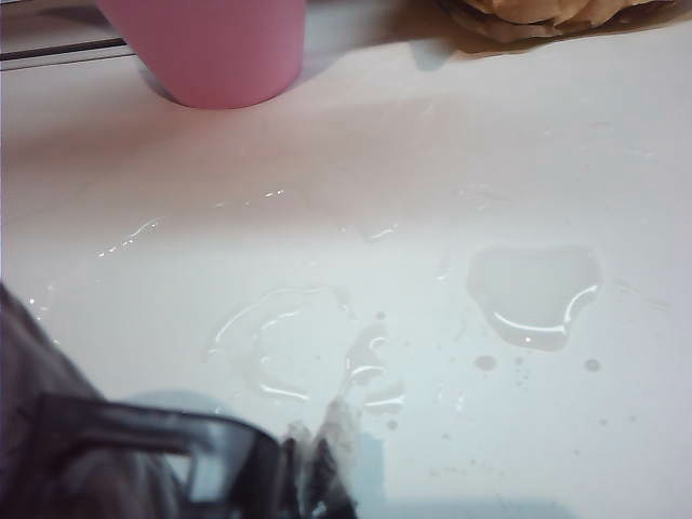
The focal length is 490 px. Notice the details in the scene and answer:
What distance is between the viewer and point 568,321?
0.15 metres

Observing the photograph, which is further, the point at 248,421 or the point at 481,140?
the point at 481,140

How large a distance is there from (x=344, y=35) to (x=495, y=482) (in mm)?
283

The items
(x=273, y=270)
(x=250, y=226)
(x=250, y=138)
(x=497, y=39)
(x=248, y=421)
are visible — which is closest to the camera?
(x=248, y=421)

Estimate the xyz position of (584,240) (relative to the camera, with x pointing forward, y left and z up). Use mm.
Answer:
(171, -80, 6)

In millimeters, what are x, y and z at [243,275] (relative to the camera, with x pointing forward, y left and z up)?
(188, 41, -7)

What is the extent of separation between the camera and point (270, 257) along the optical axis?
191 mm

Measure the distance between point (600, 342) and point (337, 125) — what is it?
16.0 cm

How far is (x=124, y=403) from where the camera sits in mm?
156

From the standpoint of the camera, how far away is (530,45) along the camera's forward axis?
0.27 metres

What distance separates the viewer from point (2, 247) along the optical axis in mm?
226

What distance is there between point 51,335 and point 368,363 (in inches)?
4.76

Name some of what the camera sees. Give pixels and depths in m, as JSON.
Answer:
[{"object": "cup", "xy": [222, 49], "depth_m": 0.247}]

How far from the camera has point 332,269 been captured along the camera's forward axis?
0.18 meters

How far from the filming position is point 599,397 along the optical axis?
0.13 meters

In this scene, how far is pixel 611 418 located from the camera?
0.422 feet

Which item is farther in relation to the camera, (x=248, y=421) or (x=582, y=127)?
(x=582, y=127)
